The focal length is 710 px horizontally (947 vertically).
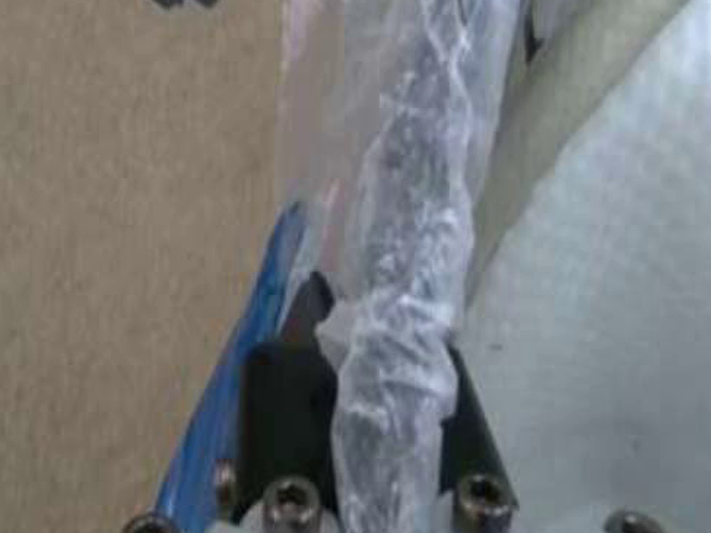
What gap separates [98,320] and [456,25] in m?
0.391

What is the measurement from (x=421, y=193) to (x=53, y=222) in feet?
1.377

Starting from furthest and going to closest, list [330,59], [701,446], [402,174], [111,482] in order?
[111,482] > [701,446] > [330,59] > [402,174]

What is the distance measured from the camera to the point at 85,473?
1.326ft

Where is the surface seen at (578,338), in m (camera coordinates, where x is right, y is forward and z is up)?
(0.044, 0.149, -0.011)

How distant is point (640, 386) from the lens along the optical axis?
0.517 ft

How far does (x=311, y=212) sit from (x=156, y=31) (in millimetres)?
483

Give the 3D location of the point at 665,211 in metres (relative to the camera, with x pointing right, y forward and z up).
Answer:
(0.055, 0.135, 0.007)

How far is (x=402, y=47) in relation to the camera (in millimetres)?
111

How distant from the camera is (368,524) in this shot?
0.095m

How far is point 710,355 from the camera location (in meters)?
0.151

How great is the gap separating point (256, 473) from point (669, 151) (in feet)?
0.271

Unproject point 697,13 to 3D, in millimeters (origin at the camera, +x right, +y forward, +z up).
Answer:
(55, 124, 30)

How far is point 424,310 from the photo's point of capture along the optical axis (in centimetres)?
10.0

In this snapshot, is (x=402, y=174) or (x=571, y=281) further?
(x=571, y=281)

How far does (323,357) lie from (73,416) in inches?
13.81

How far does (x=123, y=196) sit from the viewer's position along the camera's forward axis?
495mm

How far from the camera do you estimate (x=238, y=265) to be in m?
0.498

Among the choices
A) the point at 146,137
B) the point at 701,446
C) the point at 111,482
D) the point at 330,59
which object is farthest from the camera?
the point at 146,137

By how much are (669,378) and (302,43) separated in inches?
3.65

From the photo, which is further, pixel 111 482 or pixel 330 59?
pixel 111 482

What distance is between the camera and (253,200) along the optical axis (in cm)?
52.3
